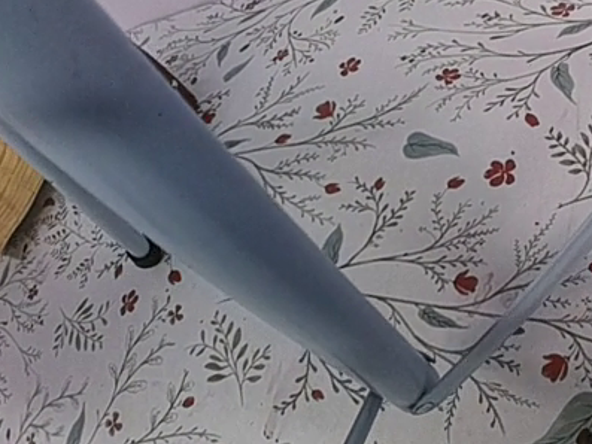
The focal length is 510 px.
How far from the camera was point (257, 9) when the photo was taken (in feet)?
1.444

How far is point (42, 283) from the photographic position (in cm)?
38.0

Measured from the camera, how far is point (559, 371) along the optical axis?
17.4 cm

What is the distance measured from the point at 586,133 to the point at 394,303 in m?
0.128

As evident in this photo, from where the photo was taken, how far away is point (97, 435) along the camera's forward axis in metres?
0.271

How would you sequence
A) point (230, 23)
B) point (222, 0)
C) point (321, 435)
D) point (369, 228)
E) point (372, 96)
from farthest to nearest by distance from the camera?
point (222, 0) → point (230, 23) → point (372, 96) → point (369, 228) → point (321, 435)

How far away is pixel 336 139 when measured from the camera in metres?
0.300

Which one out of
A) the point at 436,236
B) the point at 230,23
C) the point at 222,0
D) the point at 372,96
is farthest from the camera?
the point at 222,0

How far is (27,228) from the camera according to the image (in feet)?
1.446

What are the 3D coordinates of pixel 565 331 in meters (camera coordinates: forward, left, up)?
(0.181, -0.108, -0.045)

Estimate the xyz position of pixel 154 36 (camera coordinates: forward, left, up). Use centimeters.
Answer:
(52.6, 16.0, 20.4)

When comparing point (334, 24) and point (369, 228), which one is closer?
point (369, 228)

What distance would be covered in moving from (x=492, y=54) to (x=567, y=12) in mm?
60

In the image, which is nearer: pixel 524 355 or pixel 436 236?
pixel 524 355

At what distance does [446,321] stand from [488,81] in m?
0.144

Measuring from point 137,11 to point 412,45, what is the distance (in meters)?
0.376

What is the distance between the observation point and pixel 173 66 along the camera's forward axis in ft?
1.501

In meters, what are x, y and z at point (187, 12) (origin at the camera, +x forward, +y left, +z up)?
(0.517, 0.123, 0.227)

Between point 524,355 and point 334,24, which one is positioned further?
point 334,24

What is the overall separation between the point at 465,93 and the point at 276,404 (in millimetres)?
196

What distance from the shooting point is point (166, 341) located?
28.1 cm

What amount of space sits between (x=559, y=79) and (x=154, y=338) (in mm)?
274

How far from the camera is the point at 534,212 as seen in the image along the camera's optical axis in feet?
0.703
